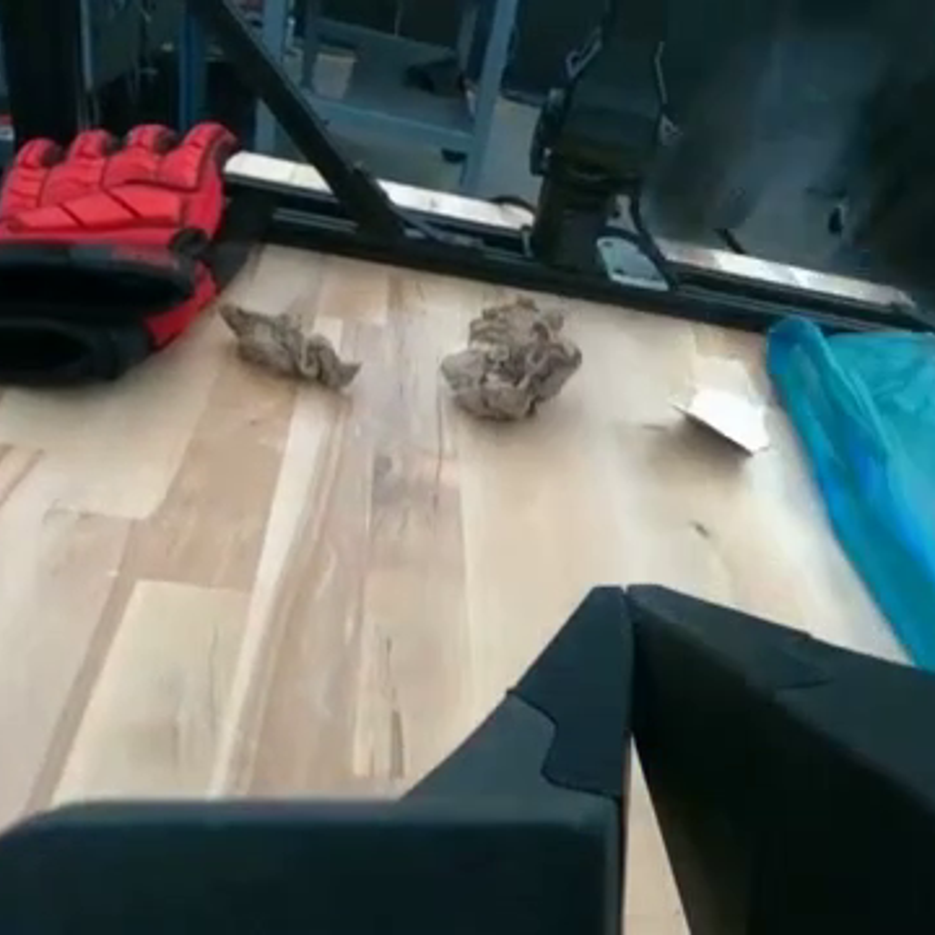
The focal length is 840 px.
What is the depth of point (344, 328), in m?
0.529
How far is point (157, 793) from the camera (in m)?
0.263
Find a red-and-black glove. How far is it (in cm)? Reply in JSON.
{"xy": [89, 281], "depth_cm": 39.9}
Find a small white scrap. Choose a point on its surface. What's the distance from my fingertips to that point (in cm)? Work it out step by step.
Where the fingertips would meet: pixel (622, 616), depth ≈ 10.9 cm
Small white scrap: pixel (712, 406), depth ≈ 56.0 cm
Ahead = object depth − fingertip depth = 56.0 − 10.9 = 45.1 cm
Right of the fingertips ≈ 10.4 cm
Down from the fingertips ≈ -6.3 cm
Distance = √(ahead² + right² + down²) = √(45.1² + 10.4² + (-6.3)²) = 46.7 cm
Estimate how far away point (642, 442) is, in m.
0.509
